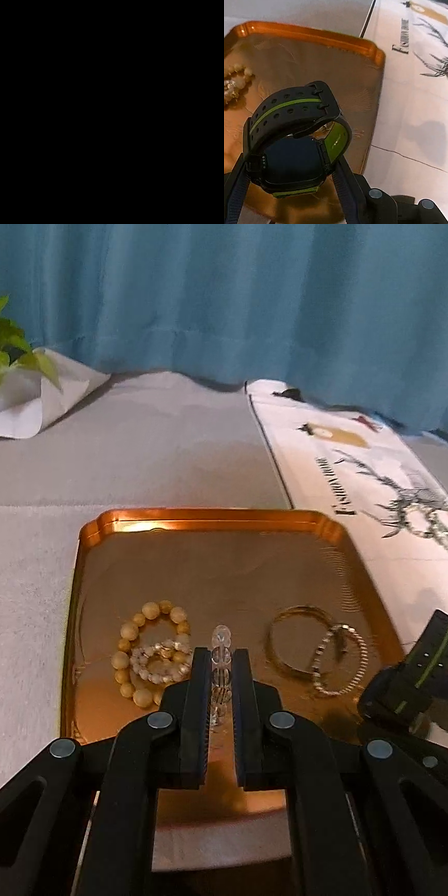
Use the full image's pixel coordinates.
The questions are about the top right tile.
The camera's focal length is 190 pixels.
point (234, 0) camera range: 0.359m
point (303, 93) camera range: 0.086m
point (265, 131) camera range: 0.081m
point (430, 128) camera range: 0.206m
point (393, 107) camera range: 0.216m
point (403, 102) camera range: 0.222m
